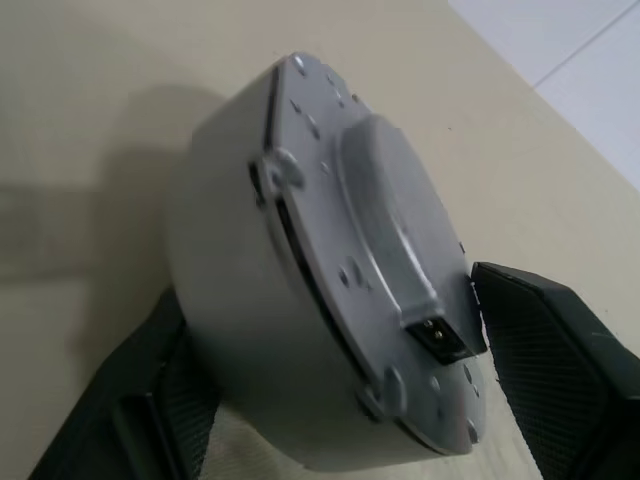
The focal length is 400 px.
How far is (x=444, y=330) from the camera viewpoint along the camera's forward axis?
0.243 feet

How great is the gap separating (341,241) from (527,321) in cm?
4.1

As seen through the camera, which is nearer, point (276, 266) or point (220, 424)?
point (276, 266)

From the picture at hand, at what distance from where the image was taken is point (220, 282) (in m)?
0.065

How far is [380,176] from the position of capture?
3.03 inches

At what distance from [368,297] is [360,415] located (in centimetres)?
1.9

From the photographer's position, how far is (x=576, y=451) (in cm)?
6.3

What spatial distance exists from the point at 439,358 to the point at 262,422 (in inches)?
1.44

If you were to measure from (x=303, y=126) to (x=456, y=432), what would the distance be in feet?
0.217

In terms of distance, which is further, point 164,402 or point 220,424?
point 220,424

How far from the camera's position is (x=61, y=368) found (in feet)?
0.254

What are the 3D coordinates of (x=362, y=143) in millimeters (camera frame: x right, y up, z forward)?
(9, 21, 83)

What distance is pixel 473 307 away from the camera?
3.67 inches

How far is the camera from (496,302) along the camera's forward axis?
0.088 m

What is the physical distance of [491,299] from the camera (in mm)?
90

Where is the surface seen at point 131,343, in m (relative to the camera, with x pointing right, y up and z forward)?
(-0.033, -0.017, 0.068)

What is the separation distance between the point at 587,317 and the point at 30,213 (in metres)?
0.116

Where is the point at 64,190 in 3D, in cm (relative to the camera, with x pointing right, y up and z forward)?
(-6.2, 1.3, 9.5)

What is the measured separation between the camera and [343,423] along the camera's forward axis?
0.066 m

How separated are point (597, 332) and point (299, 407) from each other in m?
0.051
